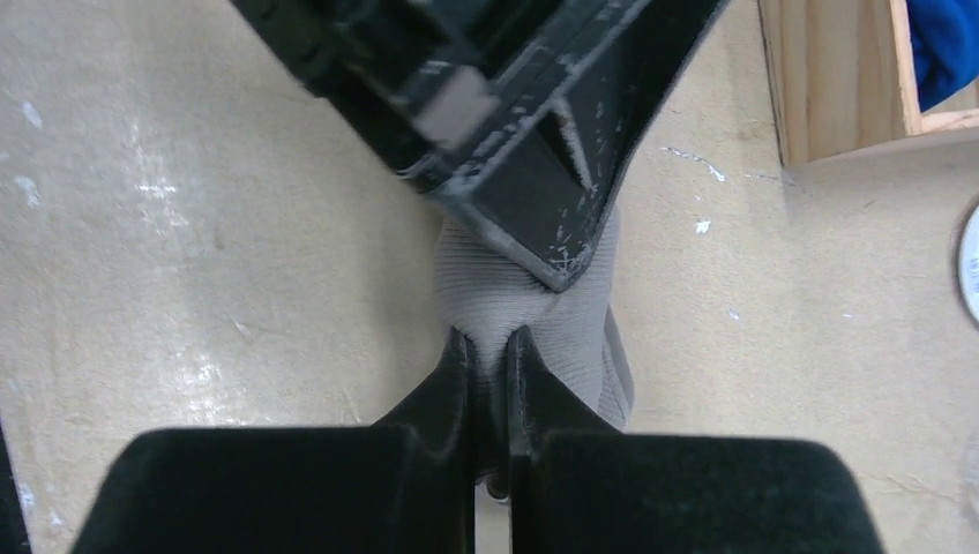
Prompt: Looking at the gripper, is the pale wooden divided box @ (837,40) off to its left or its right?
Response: right

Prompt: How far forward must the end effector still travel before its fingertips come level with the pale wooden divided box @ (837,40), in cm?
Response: 9.2 cm

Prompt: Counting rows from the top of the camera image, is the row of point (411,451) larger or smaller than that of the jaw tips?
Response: larger

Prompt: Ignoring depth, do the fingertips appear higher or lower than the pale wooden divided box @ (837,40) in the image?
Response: lower

